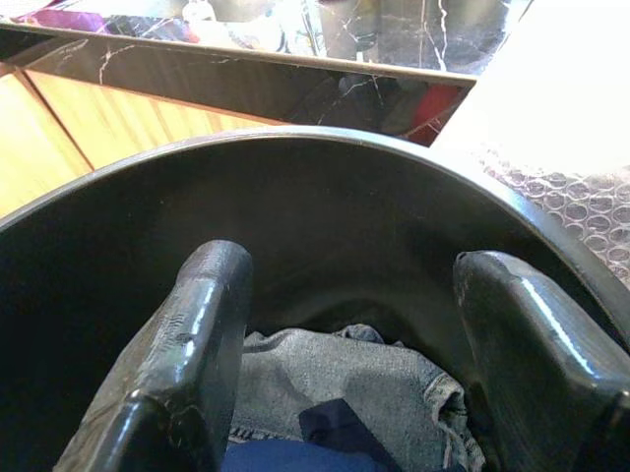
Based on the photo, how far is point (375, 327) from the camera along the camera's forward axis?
0.858 ft

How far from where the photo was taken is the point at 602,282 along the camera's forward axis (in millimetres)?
122

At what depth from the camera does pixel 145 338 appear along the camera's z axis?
6.3 centimetres

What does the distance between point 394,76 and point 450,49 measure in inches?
2.26

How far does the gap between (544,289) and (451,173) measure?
0.281 ft

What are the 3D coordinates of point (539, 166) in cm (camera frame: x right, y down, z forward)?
(9.5, -3.0, 17.3)

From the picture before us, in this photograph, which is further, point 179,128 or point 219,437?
point 179,128

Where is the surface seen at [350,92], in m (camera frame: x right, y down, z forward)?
(0.031, -0.143, 0.403)

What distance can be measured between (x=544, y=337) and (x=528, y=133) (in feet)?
0.469

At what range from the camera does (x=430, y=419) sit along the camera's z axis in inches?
9.50

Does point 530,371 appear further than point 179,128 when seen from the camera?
No

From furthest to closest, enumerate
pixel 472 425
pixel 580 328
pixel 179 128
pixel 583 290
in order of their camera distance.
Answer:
pixel 179 128
pixel 472 425
pixel 583 290
pixel 580 328

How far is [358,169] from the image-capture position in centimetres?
18.3

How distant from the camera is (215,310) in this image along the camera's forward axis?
0.225 ft

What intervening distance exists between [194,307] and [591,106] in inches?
6.97

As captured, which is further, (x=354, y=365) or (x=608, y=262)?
(x=354, y=365)

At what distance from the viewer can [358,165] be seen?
0.595 feet

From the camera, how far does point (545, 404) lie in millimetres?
65

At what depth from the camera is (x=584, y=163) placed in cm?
16.1

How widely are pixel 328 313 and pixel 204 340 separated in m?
0.207

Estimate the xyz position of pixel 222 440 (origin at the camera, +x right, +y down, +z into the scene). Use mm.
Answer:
(-17, 36, 70)

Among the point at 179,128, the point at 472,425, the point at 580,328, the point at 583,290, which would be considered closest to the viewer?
the point at 580,328

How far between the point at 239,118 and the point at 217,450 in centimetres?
54.6
